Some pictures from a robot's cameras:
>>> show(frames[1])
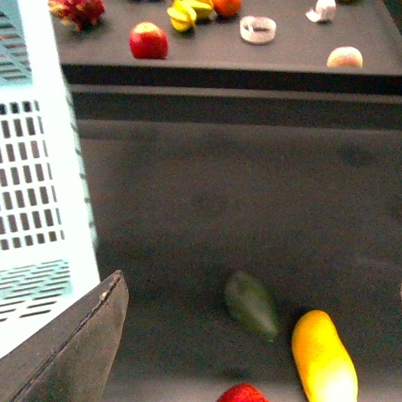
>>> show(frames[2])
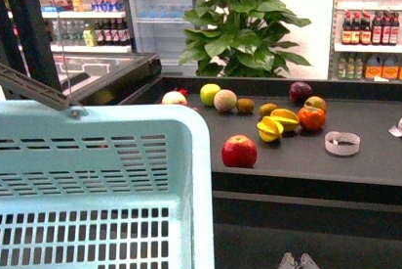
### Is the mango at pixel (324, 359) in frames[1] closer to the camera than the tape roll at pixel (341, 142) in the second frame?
Yep

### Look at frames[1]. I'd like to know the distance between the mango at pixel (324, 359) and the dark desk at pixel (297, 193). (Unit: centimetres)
Approximately 28.3 cm

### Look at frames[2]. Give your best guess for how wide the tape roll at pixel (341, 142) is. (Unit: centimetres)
Approximately 9.9 cm

